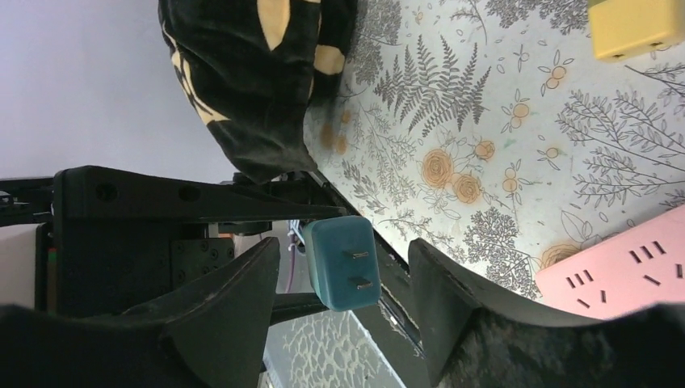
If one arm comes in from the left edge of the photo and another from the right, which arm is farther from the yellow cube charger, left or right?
Left.
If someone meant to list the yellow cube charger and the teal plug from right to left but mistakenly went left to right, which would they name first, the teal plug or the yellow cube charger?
The teal plug.
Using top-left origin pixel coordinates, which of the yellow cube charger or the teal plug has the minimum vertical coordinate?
The yellow cube charger.
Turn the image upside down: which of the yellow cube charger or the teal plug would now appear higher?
The teal plug.
